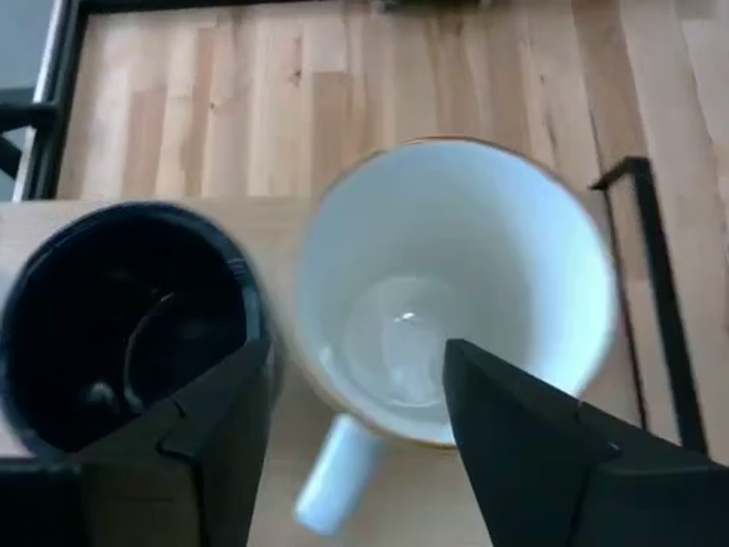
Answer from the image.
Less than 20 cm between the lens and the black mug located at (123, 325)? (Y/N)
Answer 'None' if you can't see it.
N.
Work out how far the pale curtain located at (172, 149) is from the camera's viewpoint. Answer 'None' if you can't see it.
None
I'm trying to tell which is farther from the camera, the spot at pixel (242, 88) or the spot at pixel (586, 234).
The spot at pixel (242, 88).
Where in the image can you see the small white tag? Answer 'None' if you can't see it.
None
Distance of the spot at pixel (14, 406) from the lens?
16.1 cm.
